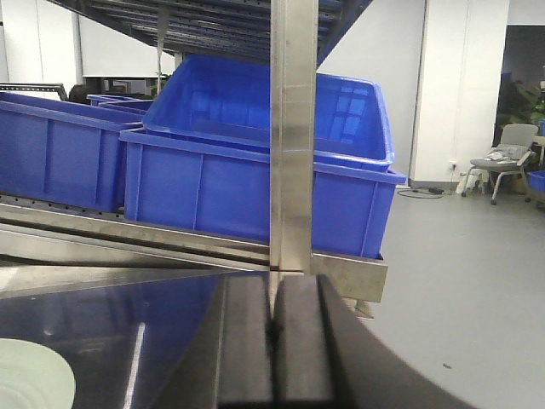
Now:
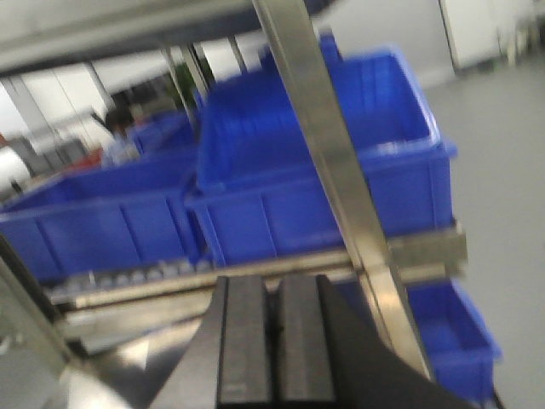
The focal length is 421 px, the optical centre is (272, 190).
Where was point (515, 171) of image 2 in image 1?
[436, 280]
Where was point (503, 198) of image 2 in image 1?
[419, 299]
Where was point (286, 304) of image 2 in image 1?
on the gripper
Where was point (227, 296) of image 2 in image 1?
on the gripper
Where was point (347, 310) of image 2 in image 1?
on the gripper
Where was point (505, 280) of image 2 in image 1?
hidden
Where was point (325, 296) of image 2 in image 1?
on the gripper
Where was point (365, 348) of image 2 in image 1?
on the gripper
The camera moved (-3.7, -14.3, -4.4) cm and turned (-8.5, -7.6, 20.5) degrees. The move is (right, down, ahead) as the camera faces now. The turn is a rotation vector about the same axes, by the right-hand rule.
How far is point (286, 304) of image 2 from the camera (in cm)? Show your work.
In image 1: it moves with the camera, so can't triangulate
Depth ≈ 9.9 cm
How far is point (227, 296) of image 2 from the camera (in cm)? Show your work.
In image 1: it moves with the camera, so can't triangulate
Depth ≈ 10.4 cm
